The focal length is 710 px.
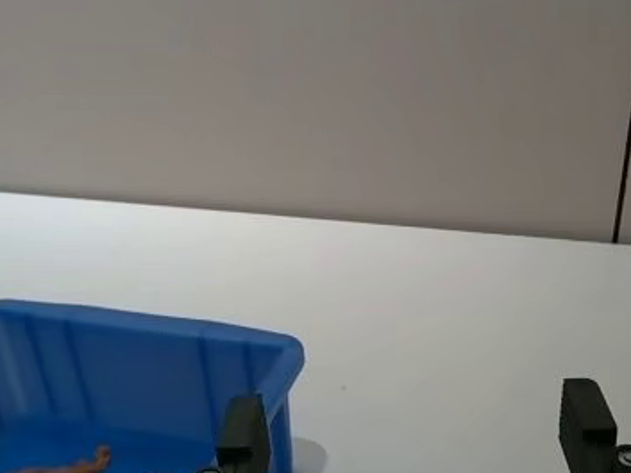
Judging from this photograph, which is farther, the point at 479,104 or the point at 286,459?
the point at 479,104

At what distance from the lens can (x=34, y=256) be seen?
59.1 centimetres

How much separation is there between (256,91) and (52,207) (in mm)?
224

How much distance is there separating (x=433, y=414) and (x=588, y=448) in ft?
0.840

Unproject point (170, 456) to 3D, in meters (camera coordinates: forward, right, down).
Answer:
(0.376, -0.074, 0.114)

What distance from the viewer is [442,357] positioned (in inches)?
17.31

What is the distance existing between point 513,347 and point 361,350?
0.098 meters

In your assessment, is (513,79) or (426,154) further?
(426,154)

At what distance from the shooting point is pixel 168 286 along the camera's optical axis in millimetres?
537

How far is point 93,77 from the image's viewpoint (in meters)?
0.637

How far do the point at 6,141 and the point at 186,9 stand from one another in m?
0.240

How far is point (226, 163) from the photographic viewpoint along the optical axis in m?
0.638

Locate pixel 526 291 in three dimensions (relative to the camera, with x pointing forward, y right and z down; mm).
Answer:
(500, 153, 40)

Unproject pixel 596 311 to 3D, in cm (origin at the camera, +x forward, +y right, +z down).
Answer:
(47.1, 19.5, 5.2)

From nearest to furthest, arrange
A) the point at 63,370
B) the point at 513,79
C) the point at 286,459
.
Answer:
the point at 286,459 → the point at 63,370 → the point at 513,79

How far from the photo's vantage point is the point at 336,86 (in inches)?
22.59

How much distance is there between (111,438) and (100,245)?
0.243m

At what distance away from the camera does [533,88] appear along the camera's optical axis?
52.6 centimetres

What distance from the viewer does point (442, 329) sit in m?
0.465

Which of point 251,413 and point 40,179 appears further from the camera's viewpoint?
point 40,179

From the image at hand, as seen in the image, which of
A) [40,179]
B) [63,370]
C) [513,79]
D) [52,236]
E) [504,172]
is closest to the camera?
[63,370]

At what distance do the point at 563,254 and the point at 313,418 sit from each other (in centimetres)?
26.0

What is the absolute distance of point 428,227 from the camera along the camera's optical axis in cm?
60.6
